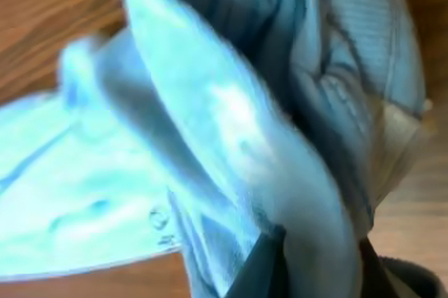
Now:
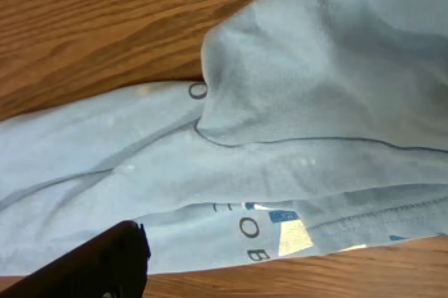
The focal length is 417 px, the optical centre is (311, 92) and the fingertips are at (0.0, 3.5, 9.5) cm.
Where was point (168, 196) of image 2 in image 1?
[65, 199]
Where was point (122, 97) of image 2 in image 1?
[25, 103]
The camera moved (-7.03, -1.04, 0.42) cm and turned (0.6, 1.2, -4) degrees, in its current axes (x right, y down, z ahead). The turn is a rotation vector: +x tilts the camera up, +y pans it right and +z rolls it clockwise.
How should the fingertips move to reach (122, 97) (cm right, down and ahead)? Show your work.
In image 1: (25, 103)
Lens distortion: small
Without the rotation = (25, 103) rotated by (-0.6, -1.2, 4) degrees = (12, 87)
Shift in x = 12 - 122 = -110 px
Pixels from centre = 12 - 311 = -299 px
Depth = (focal length × move right - pixels from centre × move ahead) / shift = (417 × (-7.03) - (-299) × 0.42) / (-110) = (-2931.51 - (-125.58)) / (-110) = -2805.93 / (-110) = 25.5 cm
Right of the camera = (x - centre x) × depth / focal length = (122 - 311) × 25.5 / 417 = -11.6 cm
Down from the camera = (y - centre y) × depth / focal length = (97 - 92) × 25.5 / 417 = 0.3 cm
Offset = (right, down, depth) - fingertips = (-11.6, 0.3, 25.5) - (0.0, 3.5, 9.5) = (-11.6, -3.2, 16.0) cm
Between the fingers? no
